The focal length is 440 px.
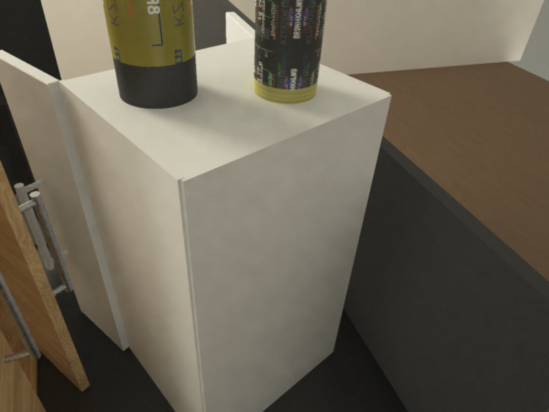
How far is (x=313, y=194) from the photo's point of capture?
44.9 cm

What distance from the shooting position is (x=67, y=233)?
62.1 centimetres

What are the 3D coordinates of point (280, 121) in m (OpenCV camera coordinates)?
(0.005, -0.077, 0.398)

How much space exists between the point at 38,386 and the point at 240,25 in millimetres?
624

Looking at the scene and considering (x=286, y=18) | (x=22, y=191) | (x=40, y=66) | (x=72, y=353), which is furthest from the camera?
(x=40, y=66)

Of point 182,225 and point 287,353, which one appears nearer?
point 182,225

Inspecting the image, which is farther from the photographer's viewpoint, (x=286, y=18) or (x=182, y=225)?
(x=286, y=18)

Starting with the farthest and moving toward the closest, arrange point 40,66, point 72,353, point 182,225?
point 40,66
point 72,353
point 182,225

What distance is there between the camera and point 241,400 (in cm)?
58.2

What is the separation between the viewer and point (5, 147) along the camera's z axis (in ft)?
2.772

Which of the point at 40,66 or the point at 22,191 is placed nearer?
the point at 22,191

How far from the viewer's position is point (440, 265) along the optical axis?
1.741 ft

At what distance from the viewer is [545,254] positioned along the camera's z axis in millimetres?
2360

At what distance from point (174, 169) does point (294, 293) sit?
0.264 metres

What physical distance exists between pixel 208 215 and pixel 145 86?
137mm

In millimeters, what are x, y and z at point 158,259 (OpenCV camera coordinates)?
(-112, 52, 424)

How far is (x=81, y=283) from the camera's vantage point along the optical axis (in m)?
0.698

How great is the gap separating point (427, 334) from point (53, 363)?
0.572 metres

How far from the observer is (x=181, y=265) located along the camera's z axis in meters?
0.382

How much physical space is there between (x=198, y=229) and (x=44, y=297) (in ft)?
0.975

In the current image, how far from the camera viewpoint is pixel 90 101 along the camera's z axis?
0.410 m

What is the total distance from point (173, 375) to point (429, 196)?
15.60 inches

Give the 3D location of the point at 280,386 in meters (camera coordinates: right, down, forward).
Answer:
(0.009, 0.272, 0.656)
